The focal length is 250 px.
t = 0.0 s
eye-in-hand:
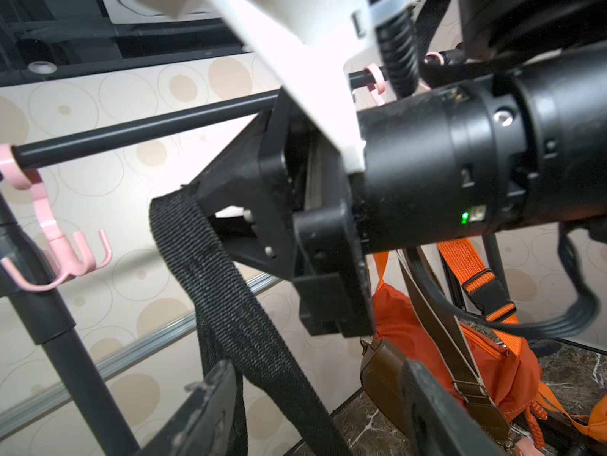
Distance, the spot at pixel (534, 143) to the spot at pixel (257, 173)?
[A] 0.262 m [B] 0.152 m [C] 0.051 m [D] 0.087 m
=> [D] 0.087 m
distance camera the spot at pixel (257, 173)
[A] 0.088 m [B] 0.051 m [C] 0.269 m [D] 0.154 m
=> [A] 0.088 m
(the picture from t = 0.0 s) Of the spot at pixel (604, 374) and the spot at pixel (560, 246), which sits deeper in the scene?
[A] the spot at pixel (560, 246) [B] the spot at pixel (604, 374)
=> [B] the spot at pixel (604, 374)
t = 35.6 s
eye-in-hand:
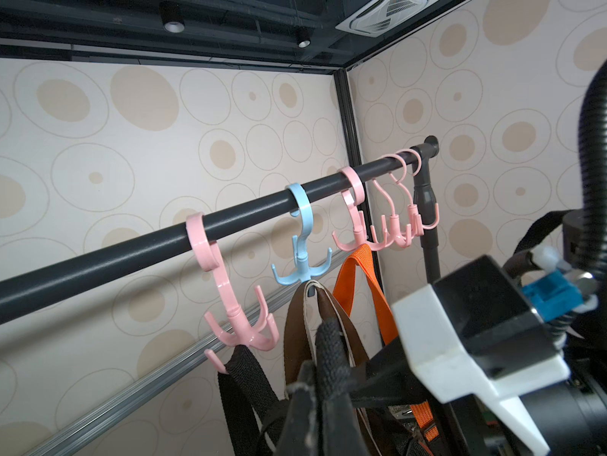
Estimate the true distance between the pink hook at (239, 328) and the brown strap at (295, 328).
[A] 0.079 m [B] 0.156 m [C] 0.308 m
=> [A] 0.079 m
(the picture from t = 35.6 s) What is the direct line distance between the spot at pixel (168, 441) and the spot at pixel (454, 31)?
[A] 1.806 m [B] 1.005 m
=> [B] 1.005 m
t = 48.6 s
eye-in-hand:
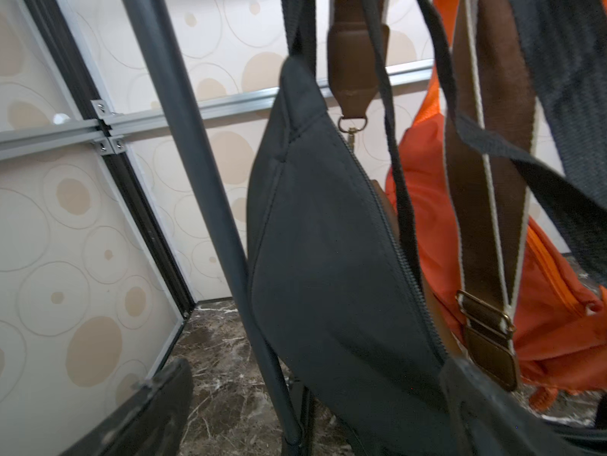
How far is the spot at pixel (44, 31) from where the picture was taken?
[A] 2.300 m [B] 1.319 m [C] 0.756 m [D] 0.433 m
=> [D] 0.433 m
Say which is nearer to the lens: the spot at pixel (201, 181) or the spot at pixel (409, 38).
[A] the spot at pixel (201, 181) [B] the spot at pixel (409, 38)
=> [A] the spot at pixel (201, 181)
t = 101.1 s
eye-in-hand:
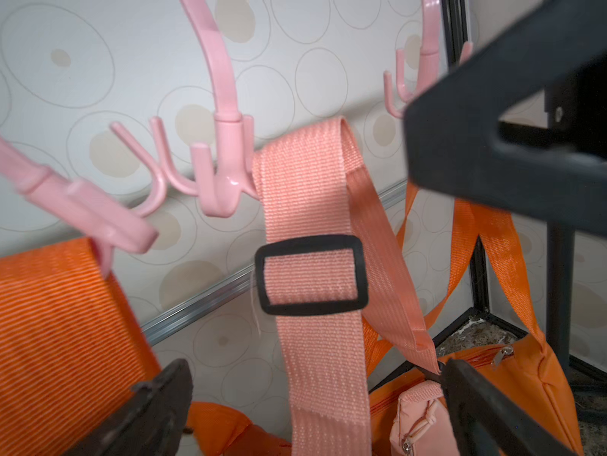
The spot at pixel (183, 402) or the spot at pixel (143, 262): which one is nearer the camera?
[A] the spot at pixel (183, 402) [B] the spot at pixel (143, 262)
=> [A] the spot at pixel (183, 402)
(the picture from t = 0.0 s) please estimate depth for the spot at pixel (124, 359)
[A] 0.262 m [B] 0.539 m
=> [B] 0.539 m
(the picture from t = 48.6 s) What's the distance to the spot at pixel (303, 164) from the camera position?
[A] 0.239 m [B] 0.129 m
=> [B] 0.129 m
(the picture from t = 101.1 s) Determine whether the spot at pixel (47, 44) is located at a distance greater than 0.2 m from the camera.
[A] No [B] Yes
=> [B] Yes
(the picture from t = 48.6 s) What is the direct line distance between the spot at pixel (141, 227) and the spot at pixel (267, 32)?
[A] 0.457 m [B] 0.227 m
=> [A] 0.457 m
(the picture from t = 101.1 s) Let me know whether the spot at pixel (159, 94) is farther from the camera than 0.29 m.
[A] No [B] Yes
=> [B] Yes
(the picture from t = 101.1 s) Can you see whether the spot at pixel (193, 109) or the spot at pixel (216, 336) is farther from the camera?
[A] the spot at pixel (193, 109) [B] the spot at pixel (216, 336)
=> [B] the spot at pixel (216, 336)
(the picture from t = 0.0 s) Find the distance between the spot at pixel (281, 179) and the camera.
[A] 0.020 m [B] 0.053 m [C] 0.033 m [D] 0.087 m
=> [D] 0.087 m
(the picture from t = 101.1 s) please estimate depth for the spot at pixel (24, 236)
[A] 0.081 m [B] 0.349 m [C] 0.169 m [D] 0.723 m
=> [B] 0.349 m
